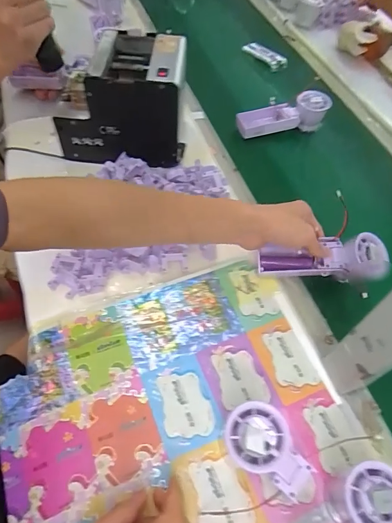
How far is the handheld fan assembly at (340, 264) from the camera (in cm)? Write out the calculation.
Edges: (257, 263), (388, 255)
Physical size: about 16.5 cm
Size in pixels = sqrt((388 - 257)^2 + (263 - 255)^2) = 131 px
Focal length: about 370 px
Distance = focal length * physical size / size in pixels = 370 * 16.5 / 131 = 46.6 cm
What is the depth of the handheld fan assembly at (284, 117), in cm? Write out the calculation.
Edges: (240, 134), (332, 103)
Physical size: about 18.3 cm
Size in pixels = sqrt((332 - 240)^2 + (134 - 103)^2) = 97 px
Distance = focal length * physical size / size in pixels = 370 * 18.3 / 97 = 69.8 cm
